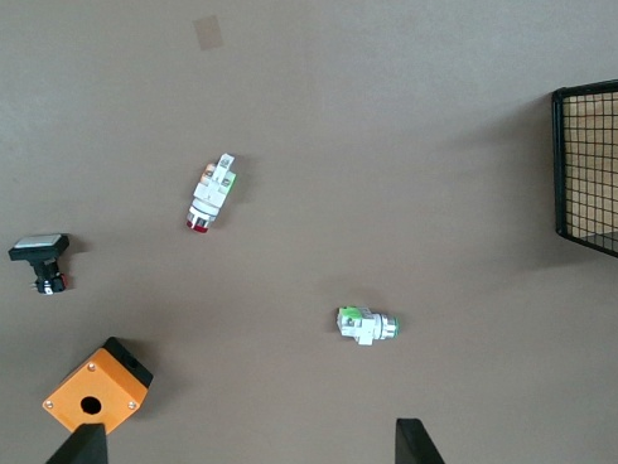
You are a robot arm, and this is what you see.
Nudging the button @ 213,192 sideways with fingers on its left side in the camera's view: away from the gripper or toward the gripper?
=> Toward the gripper.
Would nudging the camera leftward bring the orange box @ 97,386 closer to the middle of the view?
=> Yes.
